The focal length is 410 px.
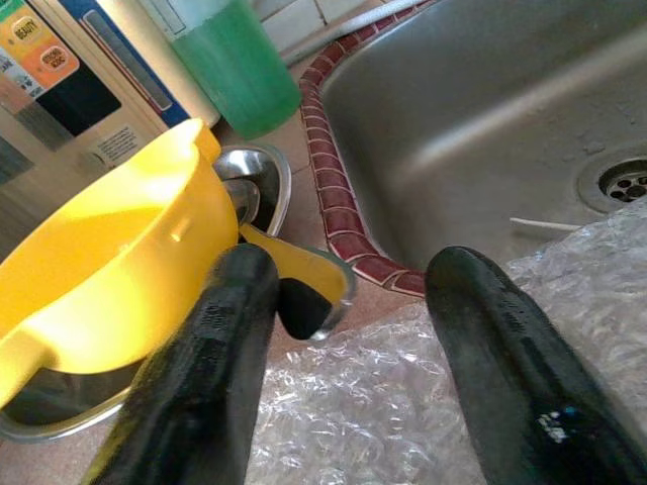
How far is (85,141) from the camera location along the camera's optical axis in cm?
28.7

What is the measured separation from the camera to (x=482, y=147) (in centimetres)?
40.4

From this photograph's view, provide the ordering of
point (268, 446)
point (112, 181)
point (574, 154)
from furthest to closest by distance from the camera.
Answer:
point (574, 154) → point (112, 181) → point (268, 446)

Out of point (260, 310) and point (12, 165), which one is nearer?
point (260, 310)

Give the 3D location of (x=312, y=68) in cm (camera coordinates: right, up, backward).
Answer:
(-1.3, 15.4, -35.3)

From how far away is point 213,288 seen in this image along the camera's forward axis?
0.080 meters

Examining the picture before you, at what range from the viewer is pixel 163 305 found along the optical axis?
134 mm

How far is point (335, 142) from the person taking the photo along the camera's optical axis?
0.262 m

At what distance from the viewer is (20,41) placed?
24.6 cm

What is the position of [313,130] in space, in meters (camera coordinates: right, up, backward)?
(-0.009, 0.074, -0.264)

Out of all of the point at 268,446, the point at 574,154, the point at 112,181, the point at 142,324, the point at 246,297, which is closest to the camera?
the point at 246,297

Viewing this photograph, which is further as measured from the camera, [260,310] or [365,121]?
[365,121]

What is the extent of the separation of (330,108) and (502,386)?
0.293m

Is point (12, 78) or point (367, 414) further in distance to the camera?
point (12, 78)

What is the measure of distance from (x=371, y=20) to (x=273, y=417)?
13.68 inches

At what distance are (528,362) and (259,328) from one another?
49 mm

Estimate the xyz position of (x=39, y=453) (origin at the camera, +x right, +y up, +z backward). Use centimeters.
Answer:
(-12.2, -8.9, -17.2)

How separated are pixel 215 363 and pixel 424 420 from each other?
5.1 centimetres

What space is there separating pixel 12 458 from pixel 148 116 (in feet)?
0.694

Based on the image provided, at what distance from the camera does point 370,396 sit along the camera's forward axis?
99 mm

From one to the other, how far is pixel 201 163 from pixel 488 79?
33.5 centimetres

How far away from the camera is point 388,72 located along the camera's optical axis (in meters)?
0.365

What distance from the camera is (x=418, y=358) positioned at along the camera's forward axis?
9.8 centimetres
